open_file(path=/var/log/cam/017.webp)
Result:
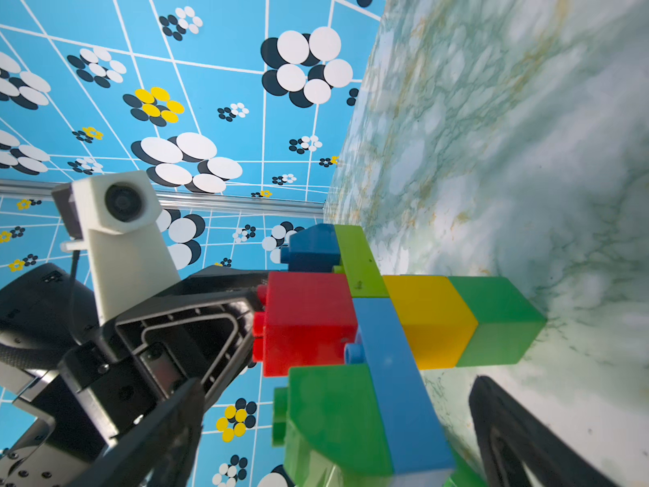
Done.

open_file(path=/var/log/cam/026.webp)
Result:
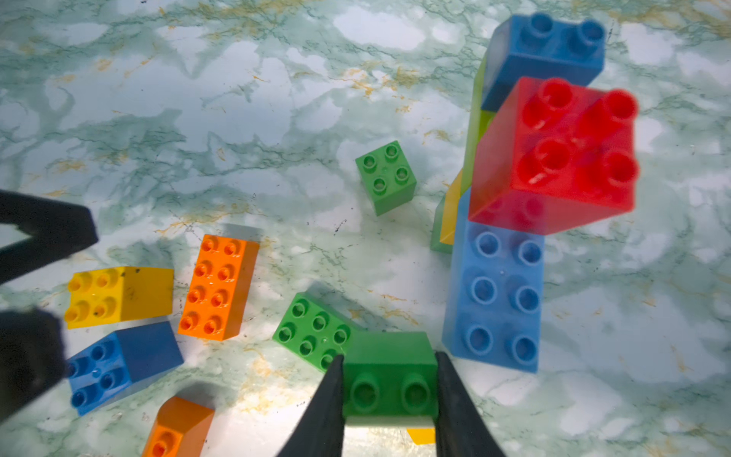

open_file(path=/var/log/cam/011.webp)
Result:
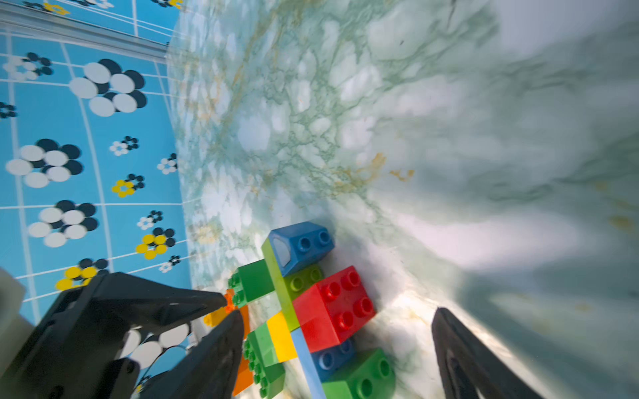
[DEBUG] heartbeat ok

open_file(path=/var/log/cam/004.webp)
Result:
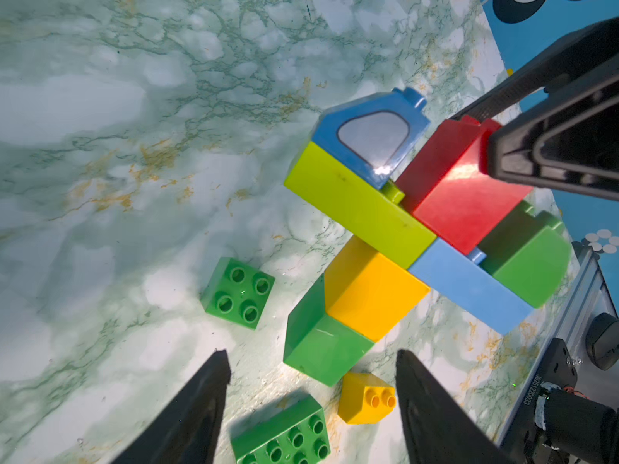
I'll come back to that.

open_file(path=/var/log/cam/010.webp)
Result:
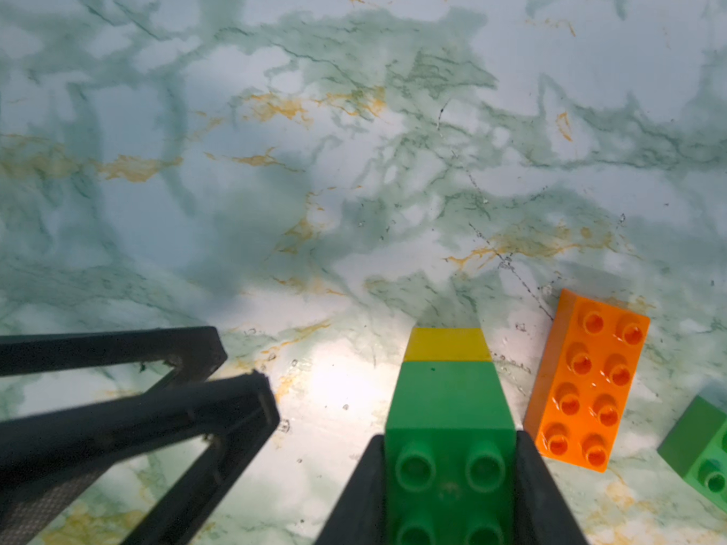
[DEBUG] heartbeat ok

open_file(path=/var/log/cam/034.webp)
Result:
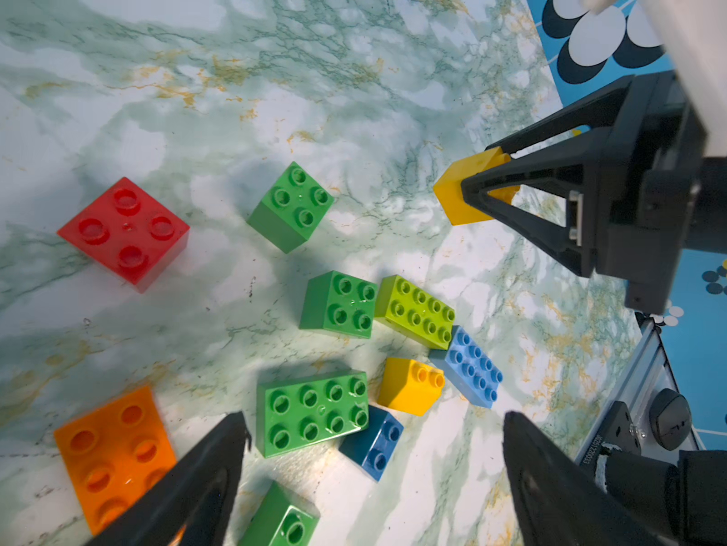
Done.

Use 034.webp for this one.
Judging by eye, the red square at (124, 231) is 128 mm from the camera.
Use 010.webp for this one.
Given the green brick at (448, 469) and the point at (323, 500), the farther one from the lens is the point at (323, 500).
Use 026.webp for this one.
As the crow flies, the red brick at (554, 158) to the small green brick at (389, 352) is 79 mm.
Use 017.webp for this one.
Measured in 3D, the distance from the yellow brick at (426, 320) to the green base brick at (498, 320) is 34 mm.
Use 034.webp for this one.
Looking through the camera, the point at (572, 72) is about 503 mm away.
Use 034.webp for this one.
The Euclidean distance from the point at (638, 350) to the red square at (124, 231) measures 645 mm.
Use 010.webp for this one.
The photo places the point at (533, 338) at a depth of 156 mm.
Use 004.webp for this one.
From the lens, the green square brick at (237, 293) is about 155 mm away.
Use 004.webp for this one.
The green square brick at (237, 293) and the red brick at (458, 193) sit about 124 mm from each other.
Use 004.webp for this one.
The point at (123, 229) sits 162 mm from the camera.
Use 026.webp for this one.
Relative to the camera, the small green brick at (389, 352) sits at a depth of 93 mm.
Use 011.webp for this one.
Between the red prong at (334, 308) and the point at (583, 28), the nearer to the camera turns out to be the point at (583, 28).
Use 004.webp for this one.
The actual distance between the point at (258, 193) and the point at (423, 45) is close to 284 mm.
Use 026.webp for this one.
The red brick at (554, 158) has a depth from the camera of 72 mm.
